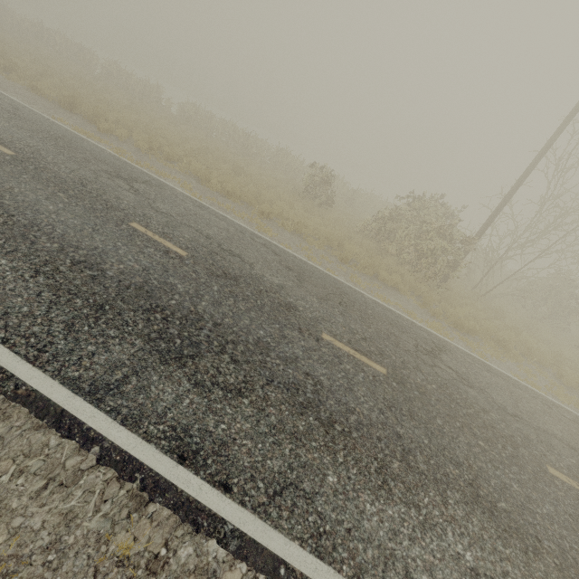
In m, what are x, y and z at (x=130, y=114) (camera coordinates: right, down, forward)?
(-8.54, -9.42, 15.58)

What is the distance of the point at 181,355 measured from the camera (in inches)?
168

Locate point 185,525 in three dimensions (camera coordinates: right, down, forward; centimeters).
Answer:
(-102, 233, 286)

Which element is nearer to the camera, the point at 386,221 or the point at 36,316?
the point at 36,316

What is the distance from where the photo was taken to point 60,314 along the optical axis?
4.01 metres

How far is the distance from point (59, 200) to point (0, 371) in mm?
4404

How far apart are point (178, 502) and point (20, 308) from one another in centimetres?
323

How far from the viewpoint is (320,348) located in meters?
5.71

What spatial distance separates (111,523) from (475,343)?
10444 mm

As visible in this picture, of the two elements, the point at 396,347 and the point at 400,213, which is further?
the point at 400,213

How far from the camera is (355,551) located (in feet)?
10.4

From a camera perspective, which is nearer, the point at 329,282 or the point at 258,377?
the point at 258,377

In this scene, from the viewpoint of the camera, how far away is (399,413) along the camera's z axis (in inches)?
201

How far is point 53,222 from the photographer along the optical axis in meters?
5.50

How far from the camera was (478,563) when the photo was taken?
3.58 m

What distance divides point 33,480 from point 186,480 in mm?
1364

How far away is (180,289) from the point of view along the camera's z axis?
5.43 meters

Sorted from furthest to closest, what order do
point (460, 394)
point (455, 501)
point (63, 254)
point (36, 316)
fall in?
point (460, 394)
point (63, 254)
point (455, 501)
point (36, 316)

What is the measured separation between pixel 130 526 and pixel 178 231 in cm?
599

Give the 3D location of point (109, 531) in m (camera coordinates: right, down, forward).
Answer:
(-1.64, 2.20, 2.63)

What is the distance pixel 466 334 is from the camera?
415 inches

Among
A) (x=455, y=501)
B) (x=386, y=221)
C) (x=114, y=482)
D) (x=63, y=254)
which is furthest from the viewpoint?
(x=386, y=221)
